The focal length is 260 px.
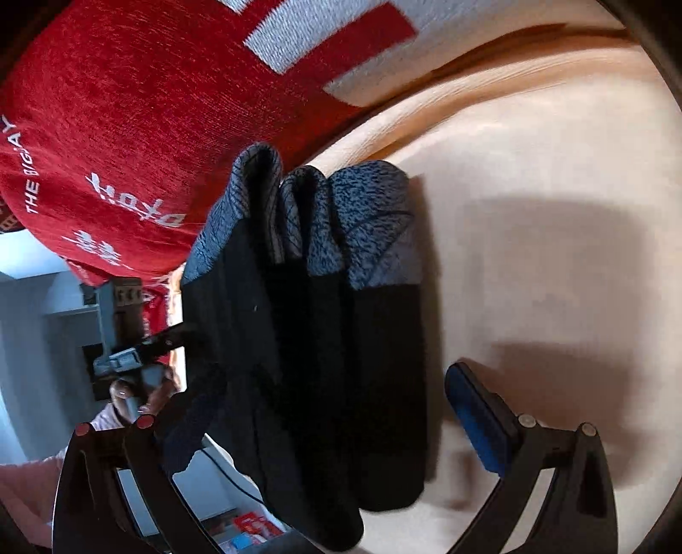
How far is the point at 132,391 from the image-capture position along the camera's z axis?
22.5 cm

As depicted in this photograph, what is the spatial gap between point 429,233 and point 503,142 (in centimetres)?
6.8

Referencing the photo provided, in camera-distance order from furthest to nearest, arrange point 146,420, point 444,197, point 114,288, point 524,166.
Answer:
point 114,288
point 444,197
point 524,166
point 146,420

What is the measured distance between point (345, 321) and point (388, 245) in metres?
0.039

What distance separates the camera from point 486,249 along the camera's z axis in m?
0.112

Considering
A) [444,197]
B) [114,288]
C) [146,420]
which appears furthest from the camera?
[114,288]

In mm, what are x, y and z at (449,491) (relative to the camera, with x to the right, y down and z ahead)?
(77, 133, 124)

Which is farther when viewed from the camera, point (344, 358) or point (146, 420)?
point (344, 358)

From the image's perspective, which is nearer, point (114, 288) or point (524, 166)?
point (524, 166)

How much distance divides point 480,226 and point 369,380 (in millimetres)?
93

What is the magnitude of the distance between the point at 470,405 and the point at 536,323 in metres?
0.051

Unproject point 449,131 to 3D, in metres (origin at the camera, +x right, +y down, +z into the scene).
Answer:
(0.065, -0.090, 0.116)

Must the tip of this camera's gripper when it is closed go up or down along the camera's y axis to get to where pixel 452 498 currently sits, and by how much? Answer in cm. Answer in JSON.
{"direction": "down", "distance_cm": 10.2}

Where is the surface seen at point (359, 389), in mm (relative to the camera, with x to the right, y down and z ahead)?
(12, 46, 118)

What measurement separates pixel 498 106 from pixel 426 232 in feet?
0.284

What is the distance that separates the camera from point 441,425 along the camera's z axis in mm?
133

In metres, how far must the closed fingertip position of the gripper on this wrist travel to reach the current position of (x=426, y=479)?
0.112

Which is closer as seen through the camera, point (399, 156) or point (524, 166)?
point (524, 166)

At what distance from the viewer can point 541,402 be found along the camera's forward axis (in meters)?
0.089

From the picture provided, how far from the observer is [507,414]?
7.0 cm

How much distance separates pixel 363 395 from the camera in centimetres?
11.7

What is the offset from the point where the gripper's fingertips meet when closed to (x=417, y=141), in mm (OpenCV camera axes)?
(49, -126, 3)

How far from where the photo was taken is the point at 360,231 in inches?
4.55

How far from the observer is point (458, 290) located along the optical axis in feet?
0.409

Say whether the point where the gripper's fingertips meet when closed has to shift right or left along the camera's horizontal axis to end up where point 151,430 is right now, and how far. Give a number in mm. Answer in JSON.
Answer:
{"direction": "left", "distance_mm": 59}

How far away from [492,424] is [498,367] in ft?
0.163

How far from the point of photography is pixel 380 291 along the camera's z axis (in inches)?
4.52
